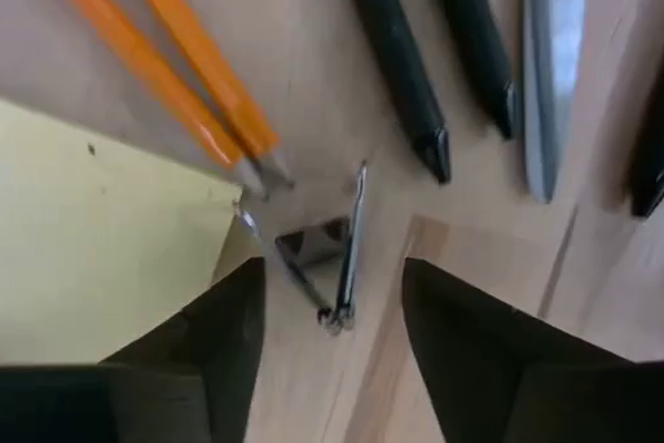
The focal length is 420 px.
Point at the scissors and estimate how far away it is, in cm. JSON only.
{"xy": [542, 87], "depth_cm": 10.7}
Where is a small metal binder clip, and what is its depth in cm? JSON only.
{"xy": [324, 268], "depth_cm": 11.4}
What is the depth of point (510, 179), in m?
0.113
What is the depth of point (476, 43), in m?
0.102
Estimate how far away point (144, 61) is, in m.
0.099
